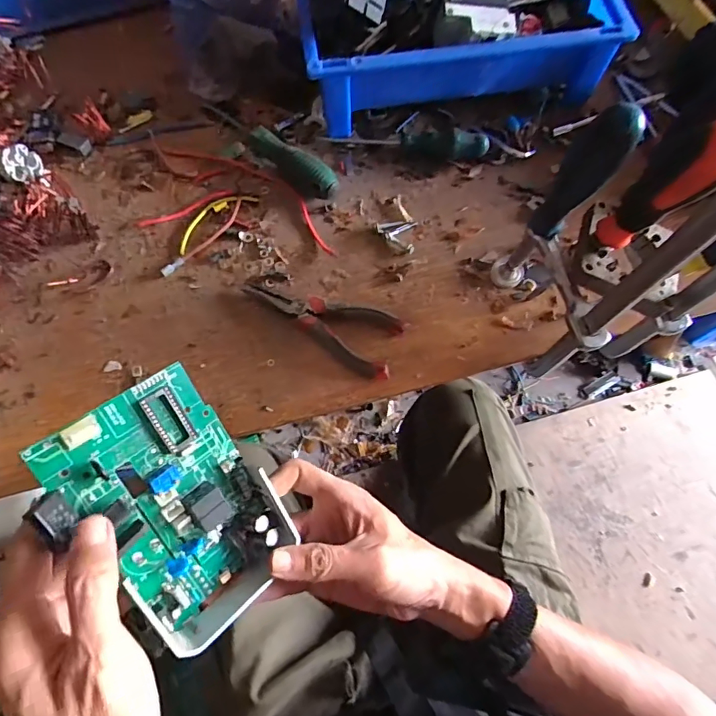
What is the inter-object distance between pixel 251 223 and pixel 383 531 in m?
0.318

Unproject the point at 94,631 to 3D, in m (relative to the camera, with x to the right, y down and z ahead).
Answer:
(-0.111, 0.115, 0.194)

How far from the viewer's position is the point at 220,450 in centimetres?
28.2

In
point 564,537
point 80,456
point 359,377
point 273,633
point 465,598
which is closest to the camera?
point 80,456

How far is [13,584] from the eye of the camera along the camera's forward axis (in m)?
0.207

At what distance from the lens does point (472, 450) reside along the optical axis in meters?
0.543

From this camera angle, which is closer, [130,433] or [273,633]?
[130,433]

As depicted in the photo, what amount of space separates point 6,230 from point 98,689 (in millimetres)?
416

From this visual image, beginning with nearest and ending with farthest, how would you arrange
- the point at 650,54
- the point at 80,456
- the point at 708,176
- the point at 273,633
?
1. the point at 80,456
2. the point at 708,176
3. the point at 273,633
4. the point at 650,54

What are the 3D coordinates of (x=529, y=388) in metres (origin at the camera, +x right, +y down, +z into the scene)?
(0.421, 0.075, 1.133)

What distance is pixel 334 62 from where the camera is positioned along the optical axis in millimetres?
418

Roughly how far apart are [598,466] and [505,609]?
846 millimetres

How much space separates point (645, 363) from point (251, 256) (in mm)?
1081

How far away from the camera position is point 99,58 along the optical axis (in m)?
0.543

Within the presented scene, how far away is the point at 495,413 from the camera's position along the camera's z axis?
56.8cm

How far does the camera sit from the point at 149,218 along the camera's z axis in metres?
0.466

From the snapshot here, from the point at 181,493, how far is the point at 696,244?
0.994 ft

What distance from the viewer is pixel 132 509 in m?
0.248

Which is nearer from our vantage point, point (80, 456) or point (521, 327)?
point (80, 456)

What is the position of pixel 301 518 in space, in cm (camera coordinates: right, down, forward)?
(-3.9, 11.1, 32.0)

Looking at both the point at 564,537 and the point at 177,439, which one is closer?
the point at 177,439

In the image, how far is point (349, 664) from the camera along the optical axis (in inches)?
17.64

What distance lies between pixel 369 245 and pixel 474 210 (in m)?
0.113
